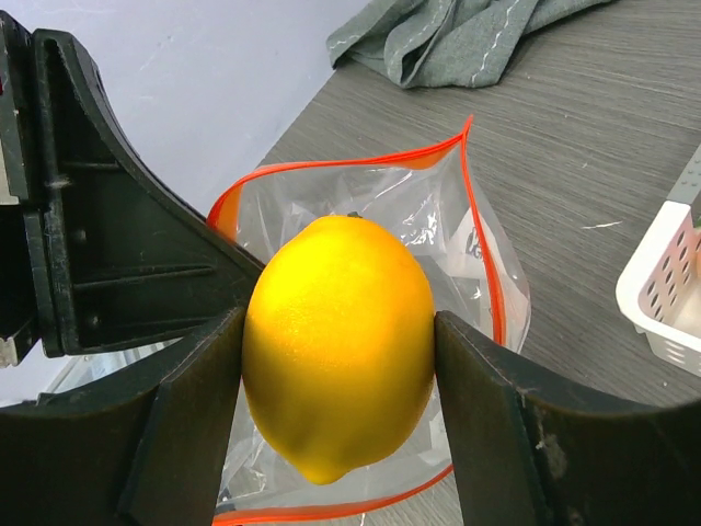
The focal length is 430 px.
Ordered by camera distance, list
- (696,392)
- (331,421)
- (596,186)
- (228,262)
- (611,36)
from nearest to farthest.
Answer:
(331,421), (228,262), (696,392), (596,186), (611,36)

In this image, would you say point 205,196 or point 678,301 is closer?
point 678,301

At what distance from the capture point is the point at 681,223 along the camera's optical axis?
204 mm

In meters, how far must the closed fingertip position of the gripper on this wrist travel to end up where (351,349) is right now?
0.03

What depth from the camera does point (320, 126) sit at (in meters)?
0.56

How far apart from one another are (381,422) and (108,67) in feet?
1.79

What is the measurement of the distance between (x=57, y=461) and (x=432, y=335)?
0.336 feet

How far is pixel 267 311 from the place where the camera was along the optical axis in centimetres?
12.5

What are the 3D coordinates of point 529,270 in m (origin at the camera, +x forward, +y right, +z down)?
(0.321, 0.139, 0.002)

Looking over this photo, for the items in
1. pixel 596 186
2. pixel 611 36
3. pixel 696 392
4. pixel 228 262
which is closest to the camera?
pixel 228 262

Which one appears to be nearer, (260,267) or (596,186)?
(260,267)

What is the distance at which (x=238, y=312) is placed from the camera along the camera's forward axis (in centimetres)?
14.1

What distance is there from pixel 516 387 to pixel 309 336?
0.185 ft

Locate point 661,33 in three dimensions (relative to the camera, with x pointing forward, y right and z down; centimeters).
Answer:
(34.2, 25.4, -18.8)

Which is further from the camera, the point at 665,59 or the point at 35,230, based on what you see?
the point at 665,59

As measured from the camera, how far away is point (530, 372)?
0.09 metres

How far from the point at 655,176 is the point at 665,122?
0.05 meters

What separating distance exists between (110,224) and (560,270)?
0.941 ft

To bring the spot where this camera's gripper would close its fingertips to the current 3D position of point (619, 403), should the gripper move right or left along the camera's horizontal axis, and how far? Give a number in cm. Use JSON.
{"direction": "right", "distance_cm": 4.8}

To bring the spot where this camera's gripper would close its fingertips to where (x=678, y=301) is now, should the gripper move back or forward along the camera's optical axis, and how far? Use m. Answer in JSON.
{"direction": "forward", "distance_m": 0.096}

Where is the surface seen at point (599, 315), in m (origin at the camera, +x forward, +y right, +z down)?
(0.281, 0.168, 0.031)

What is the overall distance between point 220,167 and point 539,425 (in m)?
0.62

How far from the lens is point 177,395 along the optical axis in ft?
0.29

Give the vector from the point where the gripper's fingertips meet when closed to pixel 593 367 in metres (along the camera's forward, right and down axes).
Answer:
(0.121, 0.160, 0.045)

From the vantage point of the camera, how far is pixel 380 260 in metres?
0.13

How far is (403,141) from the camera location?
458mm

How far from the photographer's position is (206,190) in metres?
0.63
